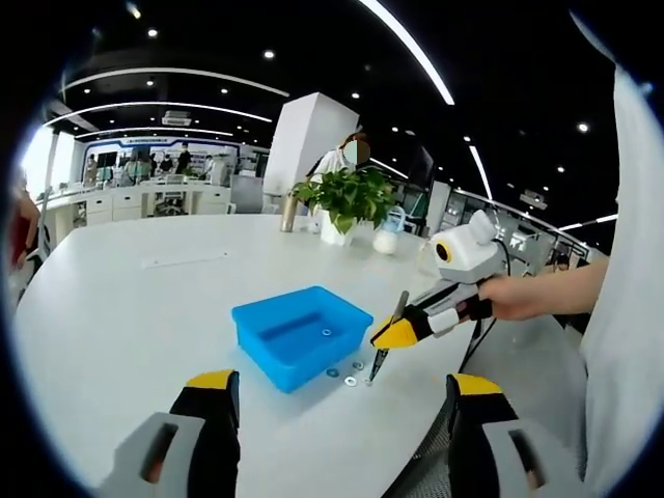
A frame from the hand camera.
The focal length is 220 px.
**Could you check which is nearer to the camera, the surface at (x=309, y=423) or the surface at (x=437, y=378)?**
The closer one is the surface at (x=309, y=423).

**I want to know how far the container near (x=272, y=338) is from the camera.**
The depth is 29.4 cm.

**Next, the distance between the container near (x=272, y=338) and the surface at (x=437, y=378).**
25.7 cm

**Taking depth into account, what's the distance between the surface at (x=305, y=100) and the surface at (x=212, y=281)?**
Close to 356.9 cm.

